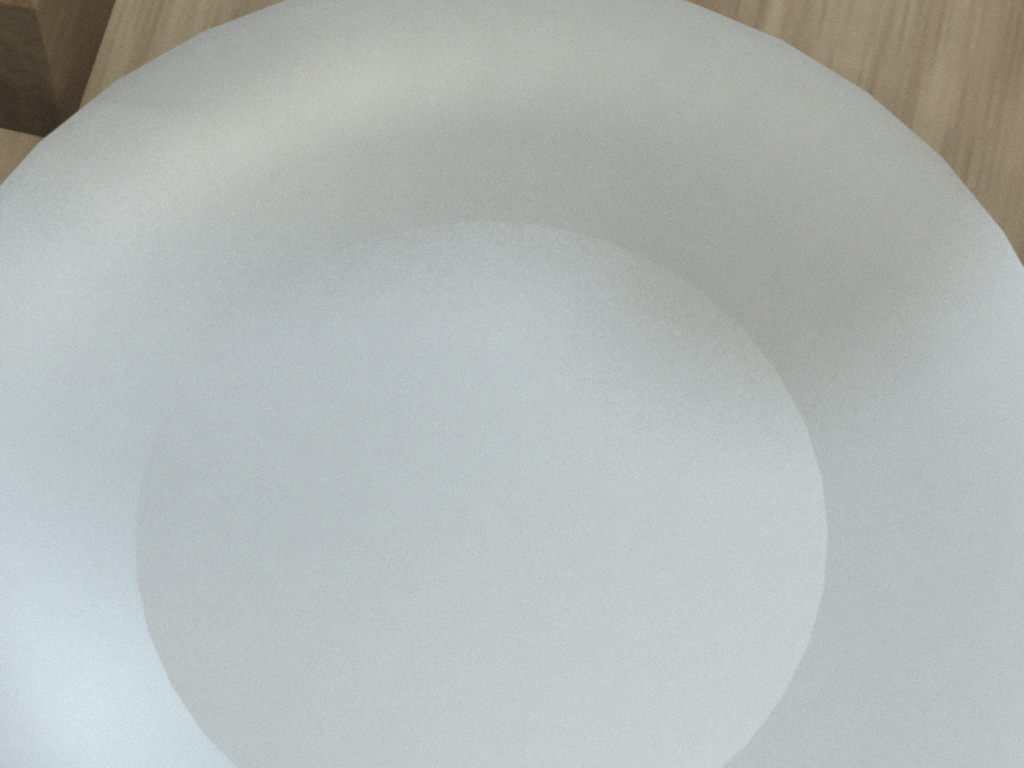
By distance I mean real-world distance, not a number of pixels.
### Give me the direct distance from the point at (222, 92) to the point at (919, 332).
5.5 inches

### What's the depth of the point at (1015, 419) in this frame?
26.0 inches

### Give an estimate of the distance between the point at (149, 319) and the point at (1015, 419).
6.3 inches

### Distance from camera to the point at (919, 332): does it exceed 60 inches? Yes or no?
No

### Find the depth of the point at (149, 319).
26.7 inches

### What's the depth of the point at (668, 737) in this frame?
25.4 inches

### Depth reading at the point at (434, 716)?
25.5 inches

